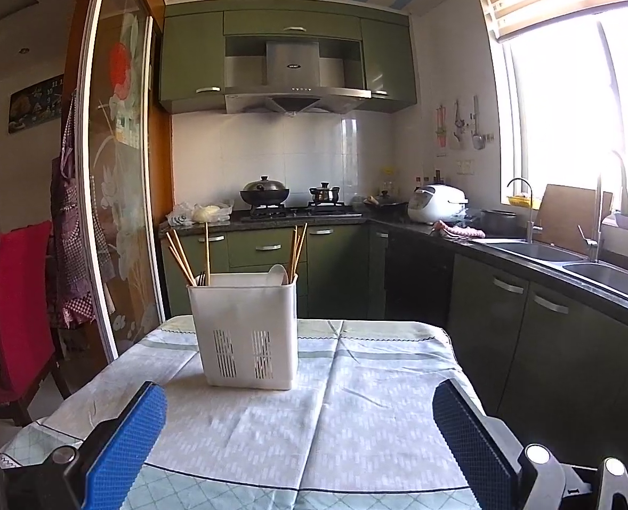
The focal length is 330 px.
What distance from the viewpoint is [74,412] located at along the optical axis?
342 millimetres

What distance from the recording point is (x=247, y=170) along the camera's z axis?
233.1cm

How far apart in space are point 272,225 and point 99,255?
1.081 meters

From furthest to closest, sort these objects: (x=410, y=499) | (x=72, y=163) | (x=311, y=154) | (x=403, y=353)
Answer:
(x=311, y=154)
(x=72, y=163)
(x=403, y=353)
(x=410, y=499)

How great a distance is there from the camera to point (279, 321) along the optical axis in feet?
1.343

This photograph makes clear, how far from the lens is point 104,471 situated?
5.7 cm

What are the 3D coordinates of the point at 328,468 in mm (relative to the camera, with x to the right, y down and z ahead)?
(18, 220, 290)

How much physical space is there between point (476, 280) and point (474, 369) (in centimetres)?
33.4

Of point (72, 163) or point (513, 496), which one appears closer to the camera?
point (513, 496)

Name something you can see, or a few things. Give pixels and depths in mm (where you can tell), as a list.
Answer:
- checked cloth [299, 493]: 255 mm
- pale spoon [278, 275]

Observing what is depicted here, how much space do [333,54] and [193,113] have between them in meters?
1.157

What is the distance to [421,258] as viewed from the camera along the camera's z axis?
143.7 cm

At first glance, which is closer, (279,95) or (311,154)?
(279,95)

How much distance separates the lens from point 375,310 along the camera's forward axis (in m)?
2.018

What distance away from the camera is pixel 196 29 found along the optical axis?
169.9 cm

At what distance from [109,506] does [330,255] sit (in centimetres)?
198.3

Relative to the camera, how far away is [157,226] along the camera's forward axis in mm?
1831

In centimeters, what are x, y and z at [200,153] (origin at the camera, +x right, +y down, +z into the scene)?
(-81.9, -76.7, 224.0)
